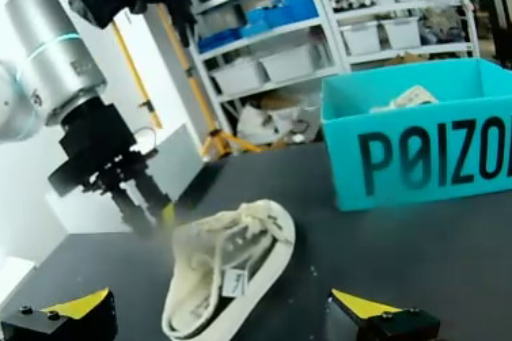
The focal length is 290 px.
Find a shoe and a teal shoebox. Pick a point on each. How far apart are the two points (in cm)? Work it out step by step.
Shoe: at (228, 261), depth ≈ 33.6 cm
Teal shoebox: at (439, 152), depth ≈ 31.8 cm
Offset across the image ≈ 32.7 cm
Depth offset = 33.6 - 31.8 = 1.8 cm
Distance = √(offset across the image² + depth offset²) = √(32.7² + 1.8²) = 32.7 cm
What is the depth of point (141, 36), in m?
2.086
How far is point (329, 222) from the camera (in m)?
0.431
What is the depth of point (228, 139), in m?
2.371
